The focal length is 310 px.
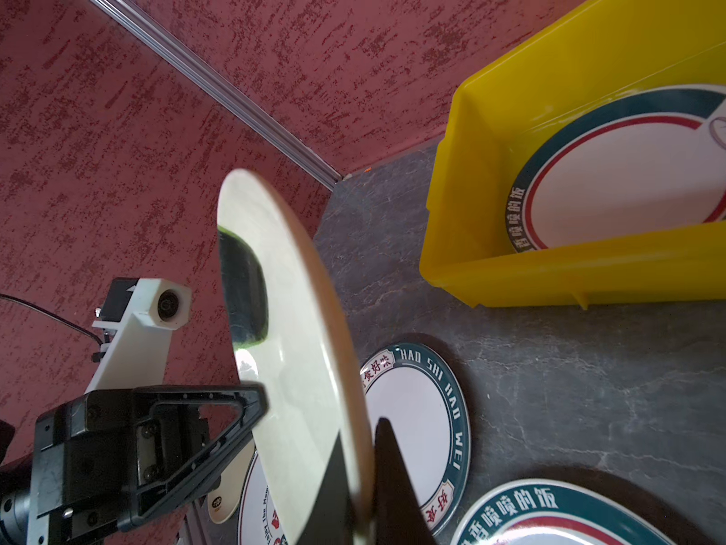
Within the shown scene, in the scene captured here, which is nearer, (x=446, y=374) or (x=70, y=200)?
(x=446, y=374)

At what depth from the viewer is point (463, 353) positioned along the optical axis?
0.329 meters

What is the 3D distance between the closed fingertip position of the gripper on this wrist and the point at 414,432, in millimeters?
261

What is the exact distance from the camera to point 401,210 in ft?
1.703

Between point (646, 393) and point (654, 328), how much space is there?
0.147 feet

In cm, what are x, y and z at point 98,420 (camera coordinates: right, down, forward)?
(-13.9, 7.2, 15.9)

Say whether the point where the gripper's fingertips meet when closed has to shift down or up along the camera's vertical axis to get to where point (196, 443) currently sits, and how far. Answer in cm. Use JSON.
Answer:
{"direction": "down", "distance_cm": 5.2}

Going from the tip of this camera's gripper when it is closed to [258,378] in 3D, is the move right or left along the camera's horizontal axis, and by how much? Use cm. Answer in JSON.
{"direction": "left", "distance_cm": 6.1}

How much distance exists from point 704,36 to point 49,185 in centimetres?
84.4

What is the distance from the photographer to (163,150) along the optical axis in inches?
23.31

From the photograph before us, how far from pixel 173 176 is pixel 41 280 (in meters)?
0.266

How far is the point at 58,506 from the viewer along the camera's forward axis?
0.141 meters

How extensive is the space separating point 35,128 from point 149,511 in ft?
2.058

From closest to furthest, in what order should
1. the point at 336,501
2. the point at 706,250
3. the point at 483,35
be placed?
the point at 336,501 → the point at 706,250 → the point at 483,35

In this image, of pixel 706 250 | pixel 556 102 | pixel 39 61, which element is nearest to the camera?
pixel 706 250

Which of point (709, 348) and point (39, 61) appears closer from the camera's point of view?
point (709, 348)

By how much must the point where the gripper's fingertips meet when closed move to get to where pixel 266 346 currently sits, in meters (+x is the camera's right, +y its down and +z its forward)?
(-0.054, -0.010, 0.076)

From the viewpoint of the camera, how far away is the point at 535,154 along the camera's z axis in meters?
0.329

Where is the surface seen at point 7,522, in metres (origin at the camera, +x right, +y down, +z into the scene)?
(-0.198, 0.130, 0.169)

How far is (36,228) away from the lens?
1.585ft

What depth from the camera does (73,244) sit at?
20.13 inches

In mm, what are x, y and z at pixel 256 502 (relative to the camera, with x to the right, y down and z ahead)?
(-160, 320, 458)

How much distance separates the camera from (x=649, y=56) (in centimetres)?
28.0

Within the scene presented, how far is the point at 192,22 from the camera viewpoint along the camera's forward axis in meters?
0.527

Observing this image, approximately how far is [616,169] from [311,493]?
1.103ft

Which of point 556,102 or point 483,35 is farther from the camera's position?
point 483,35

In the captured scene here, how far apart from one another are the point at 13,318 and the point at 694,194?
83.6cm
